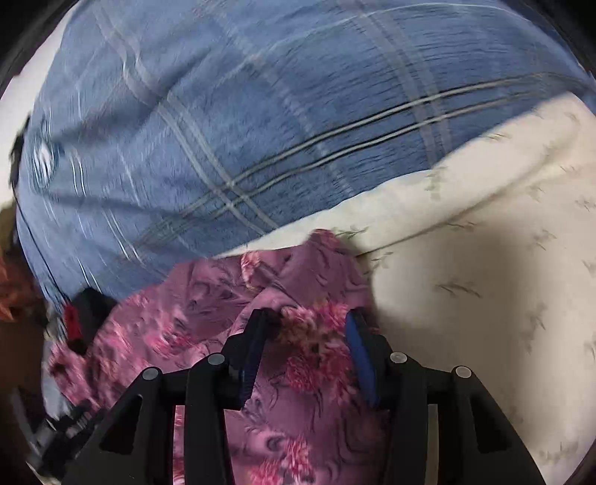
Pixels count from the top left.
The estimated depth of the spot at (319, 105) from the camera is 4 inches.
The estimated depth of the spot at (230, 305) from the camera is 6 inches.
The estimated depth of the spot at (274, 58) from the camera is 4 inches.
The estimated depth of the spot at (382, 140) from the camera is 5 inches.
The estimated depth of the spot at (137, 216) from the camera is 7 inches.
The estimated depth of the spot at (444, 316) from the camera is 4 inches.
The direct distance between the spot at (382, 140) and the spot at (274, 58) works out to 3 inches.
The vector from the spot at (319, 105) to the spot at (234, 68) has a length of 2 inches.
